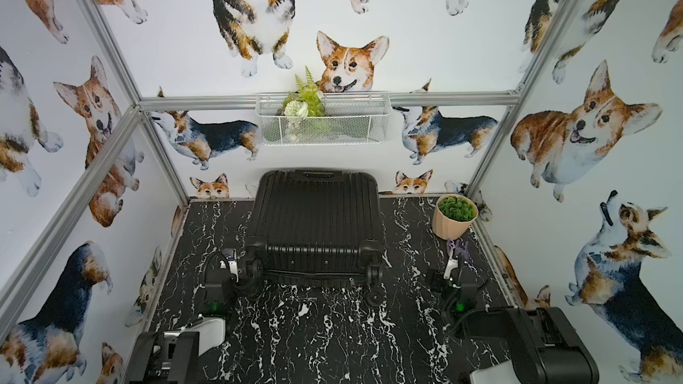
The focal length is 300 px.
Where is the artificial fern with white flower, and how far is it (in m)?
(297, 110), 0.844 m
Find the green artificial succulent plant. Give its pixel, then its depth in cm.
(457, 208), 104.7 cm
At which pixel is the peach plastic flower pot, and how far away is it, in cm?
(446, 228), 103.9 cm
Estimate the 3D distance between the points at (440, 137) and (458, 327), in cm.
69.4
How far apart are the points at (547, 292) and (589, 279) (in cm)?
15.4
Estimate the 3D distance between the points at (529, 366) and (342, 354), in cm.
49.1
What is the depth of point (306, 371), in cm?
81.9
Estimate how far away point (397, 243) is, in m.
1.10
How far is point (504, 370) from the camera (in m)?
0.55
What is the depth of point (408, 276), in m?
1.01
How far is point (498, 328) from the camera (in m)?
0.57
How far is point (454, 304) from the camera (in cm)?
73.4
